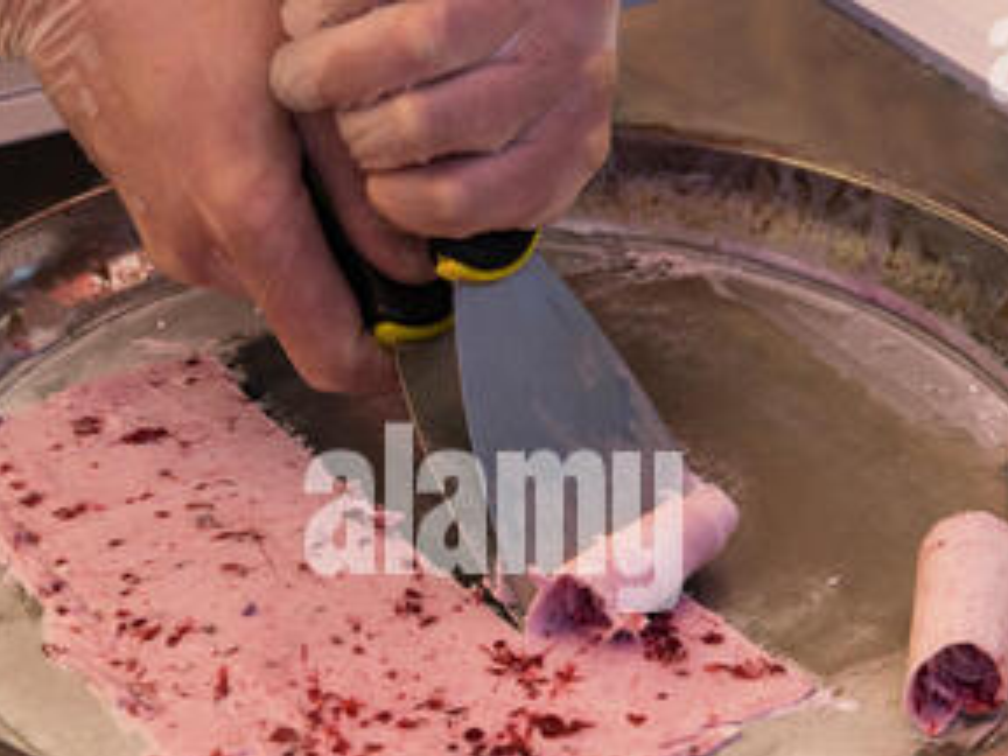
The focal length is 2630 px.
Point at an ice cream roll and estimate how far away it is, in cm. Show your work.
Location: (964, 621)
Endpoints: (943, 733), (985, 516)
Size in the image = √((985 − 943)² + (733 − 516)²) = 221 px
Real size ≈ 6.2 cm
Depth = focal length × real size / size in the image = 2630 × 6.2 / 221 = 73.8 cm
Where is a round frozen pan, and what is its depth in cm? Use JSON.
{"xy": [729, 355], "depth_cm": 88.6}
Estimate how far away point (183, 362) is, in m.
0.89
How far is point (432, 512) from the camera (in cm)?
82.3
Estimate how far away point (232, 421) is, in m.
0.86
